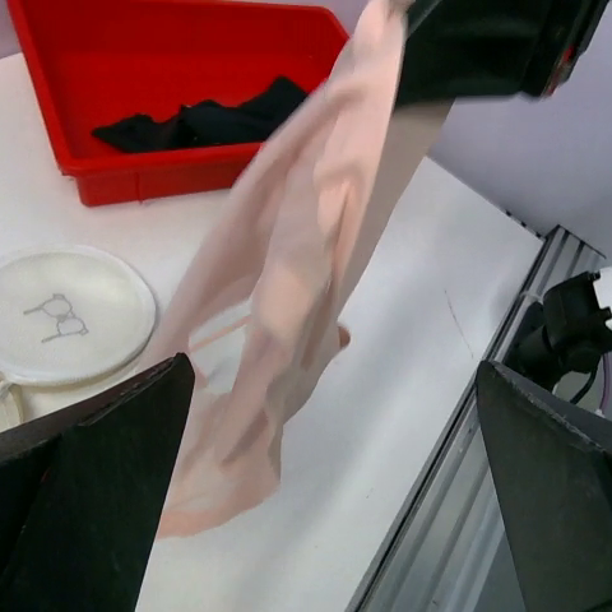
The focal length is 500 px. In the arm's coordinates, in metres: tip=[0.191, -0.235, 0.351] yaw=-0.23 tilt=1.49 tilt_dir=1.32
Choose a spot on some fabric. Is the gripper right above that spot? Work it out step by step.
Fabric: pixel (236, 328)
Going straight down, the gripper lands at: (214, 545)
Gap right in the picture ≈ -0.014 m, ignoring height (the point only appears right of the landing spot because of the viewpoint)
Gap up in the picture ≈ 0.203 m
Picture right, in the arm's axes = (cos(yaw), sin(yaw)) = (cos(-0.23), sin(-0.23)) = (0.974, -0.228)
Picture up, in the arm's axes = (-sin(yaw), cos(yaw)) = (0.228, 0.974)
Move = gap right × picture right + gap up × picture up = -0.014 × (0.974, -0.228) + 0.203 × (0.228, 0.974) = (0.033, 0.201) m
Target = tip + move = (0.191, -0.235) + (0.033, 0.201) = (0.224, -0.034) m
Length of the move = √(0.033² + 0.201²) = 0.204 m
Lined up (within 0.02 m)? 0.204 ≥ 0.02, so no
